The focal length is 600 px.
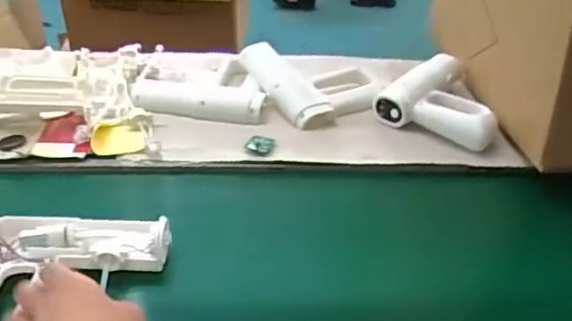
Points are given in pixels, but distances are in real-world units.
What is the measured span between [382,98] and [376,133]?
56 millimetres

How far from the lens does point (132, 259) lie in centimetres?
64.7

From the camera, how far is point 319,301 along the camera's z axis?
71.4 cm

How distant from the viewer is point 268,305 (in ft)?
2.38

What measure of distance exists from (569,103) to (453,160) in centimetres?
17.2

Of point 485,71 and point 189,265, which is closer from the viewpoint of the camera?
point 189,265

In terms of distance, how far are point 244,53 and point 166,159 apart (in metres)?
0.28

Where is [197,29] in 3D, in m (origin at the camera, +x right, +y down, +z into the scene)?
(-0.239, -0.356, 1.617)

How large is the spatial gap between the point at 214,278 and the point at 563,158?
1.552 feet

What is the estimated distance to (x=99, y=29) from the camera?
5.247ft

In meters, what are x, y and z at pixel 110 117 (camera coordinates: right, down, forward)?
(-0.260, -0.063, 0.881)

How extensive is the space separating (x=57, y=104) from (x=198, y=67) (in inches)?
10.63

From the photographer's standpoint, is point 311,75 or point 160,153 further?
point 311,75

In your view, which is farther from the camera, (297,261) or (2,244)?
(297,261)

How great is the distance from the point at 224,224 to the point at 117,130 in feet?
0.72

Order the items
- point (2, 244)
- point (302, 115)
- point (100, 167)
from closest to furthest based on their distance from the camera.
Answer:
point (2, 244), point (100, 167), point (302, 115)

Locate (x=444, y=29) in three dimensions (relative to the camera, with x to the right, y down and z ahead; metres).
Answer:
(0.286, -0.237, 1.074)

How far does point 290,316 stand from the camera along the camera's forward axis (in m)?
0.72

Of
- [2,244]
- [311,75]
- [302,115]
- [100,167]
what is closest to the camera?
[2,244]

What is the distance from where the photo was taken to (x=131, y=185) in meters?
0.81

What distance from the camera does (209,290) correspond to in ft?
2.45

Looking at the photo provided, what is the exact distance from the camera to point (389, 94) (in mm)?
906

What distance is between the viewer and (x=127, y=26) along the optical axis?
63.48 inches
